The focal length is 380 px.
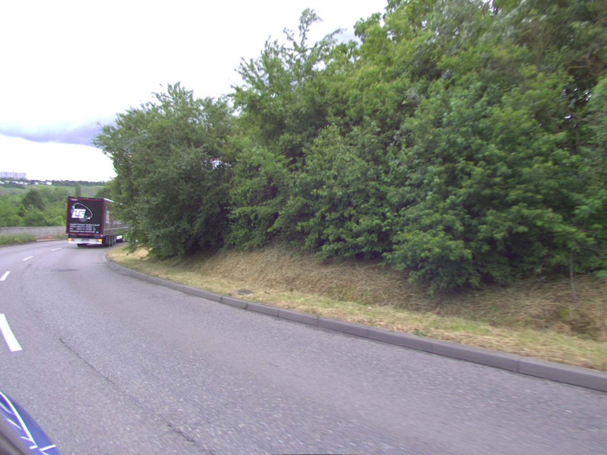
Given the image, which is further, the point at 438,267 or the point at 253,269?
the point at 253,269

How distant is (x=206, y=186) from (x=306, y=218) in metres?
4.02

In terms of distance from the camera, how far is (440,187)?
626 centimetres

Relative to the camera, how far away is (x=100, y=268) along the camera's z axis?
1639 cm

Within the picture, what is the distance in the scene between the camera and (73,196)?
95.5ft

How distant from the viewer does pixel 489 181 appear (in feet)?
18.9

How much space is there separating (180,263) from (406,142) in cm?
1018

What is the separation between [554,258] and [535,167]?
1.52 metres

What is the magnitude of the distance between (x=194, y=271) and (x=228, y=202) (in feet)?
8.30

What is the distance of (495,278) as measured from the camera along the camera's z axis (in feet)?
20.6

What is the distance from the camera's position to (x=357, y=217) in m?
8.14

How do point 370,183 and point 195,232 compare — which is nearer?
point 370,183

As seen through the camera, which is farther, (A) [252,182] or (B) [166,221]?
(B) [166,221]

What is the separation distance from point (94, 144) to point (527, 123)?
12696mm

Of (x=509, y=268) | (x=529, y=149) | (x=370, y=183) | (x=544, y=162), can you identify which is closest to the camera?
(x=544, y=162)

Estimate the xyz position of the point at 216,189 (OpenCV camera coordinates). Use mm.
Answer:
(-2958, -1263, 13059)

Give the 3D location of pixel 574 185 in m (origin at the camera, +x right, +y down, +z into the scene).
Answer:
(4.21, -0.63, 5.73)

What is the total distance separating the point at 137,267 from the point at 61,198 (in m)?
18.6

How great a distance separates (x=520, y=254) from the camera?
6.48m

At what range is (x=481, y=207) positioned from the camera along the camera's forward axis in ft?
19.7

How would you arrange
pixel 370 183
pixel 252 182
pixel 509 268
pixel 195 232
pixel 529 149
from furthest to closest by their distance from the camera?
pixel 195 232 → pixel 252 182 → pixel 370 183 → pixel 509 268 → pixel 529 149

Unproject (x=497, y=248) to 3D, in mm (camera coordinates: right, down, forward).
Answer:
(3260, 341, 6253)

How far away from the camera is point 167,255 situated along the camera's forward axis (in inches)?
584
